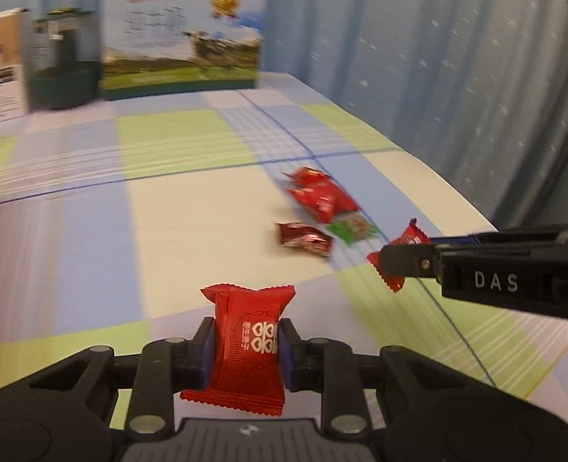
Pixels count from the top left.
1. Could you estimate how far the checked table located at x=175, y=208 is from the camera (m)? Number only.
0.299
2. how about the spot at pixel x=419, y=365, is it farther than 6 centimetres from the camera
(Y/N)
Y
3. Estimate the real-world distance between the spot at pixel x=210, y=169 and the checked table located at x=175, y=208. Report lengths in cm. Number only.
7.6
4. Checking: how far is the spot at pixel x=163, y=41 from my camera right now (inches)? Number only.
18.5
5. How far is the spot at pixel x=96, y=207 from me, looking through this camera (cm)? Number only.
28.2
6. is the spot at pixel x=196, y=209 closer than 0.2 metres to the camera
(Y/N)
N
